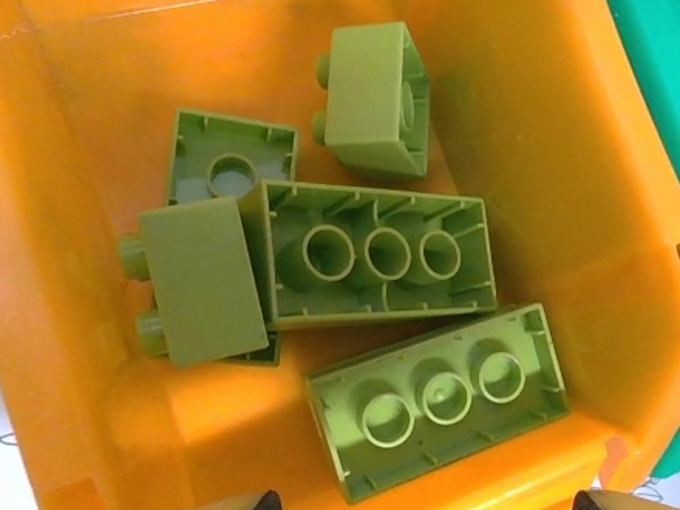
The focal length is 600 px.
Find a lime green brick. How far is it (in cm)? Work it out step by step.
Location: (371, 124)
Edges: (370, 25), (370, 175)
Size in the image = 175 - 25 = 150 px
Actual size ≈ 3.8 cm
Depth = focal length × actual size / size in the image = 600 × 3.8 / 150 = 15.2 cm
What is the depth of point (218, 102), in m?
0.169
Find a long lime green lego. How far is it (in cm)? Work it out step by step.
Location: (402, 410)
Edges: (325, 441), (555, 356)
Size in the image = √((555 - 325)² + (441 - 356)²) = 245 px
Actual size ≈ 6.3 cm
Depth = focal length × actual size / size in the image = 600 × 6.3 / 245 = 15.4 cm
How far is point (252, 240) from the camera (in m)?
0.134
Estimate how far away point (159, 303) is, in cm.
11.8
